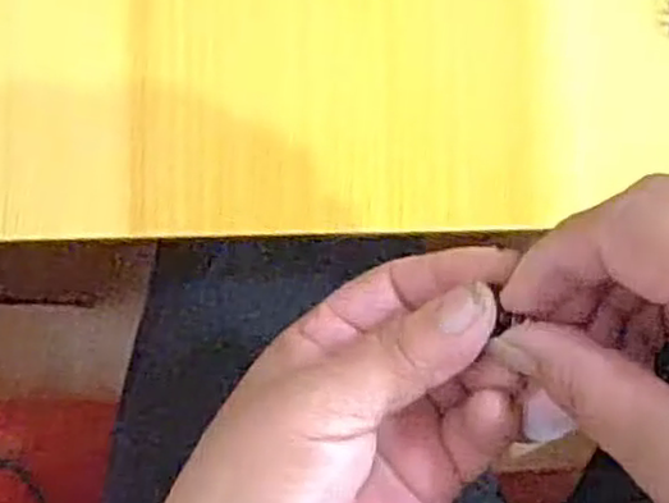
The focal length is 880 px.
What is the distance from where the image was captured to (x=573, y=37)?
323mm

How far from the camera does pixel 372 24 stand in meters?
0.332

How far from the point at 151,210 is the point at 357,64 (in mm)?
92

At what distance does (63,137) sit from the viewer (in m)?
0.339

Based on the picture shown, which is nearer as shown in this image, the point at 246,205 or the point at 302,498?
the point at 302,498

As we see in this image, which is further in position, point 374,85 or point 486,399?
point 374,85

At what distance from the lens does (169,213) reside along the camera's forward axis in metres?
0.333

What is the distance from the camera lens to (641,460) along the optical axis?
19.8 centimetres

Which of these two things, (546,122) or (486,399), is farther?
(546,122)

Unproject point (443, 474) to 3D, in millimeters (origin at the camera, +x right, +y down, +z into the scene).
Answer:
(34, 68, 269)

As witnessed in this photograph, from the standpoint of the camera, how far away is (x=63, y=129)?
0.339m

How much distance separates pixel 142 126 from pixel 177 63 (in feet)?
0.086

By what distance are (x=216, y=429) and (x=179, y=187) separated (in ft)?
0.359

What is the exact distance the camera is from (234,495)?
9.35 inches

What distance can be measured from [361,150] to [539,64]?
0.075 m

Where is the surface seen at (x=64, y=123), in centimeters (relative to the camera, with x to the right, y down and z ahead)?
(-9.7, -4.7, 33.9)

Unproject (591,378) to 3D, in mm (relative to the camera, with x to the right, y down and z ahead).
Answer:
(62, 31, 208)

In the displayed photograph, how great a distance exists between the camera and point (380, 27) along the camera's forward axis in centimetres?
33.2

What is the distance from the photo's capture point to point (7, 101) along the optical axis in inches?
13.37

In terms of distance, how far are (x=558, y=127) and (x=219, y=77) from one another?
0.127 m

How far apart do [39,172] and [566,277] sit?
0.681 feet
